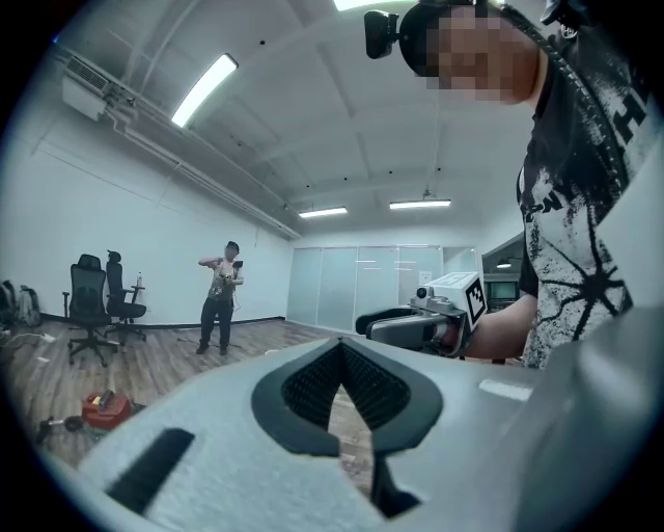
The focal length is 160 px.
Operator: quick check: the surface at (433, 175) or the surface at (308, 179) closer to cam?
Robot: That would be the surface at (433, 175).
Operator: nearer the camera? the surface at (298, 147) or the surface at (384, 255)
Robot: The surface at (298, 147) sits closer.
Operator: Is the surface at (430, 184) nearer to the camera than the surface at (343, 248), or the other way round?
Robot: I'd say the surface at (430, 184).
Operator: The surface at (286, 144) is how far from the camera?
Robot: Maybe 8.9 feet.
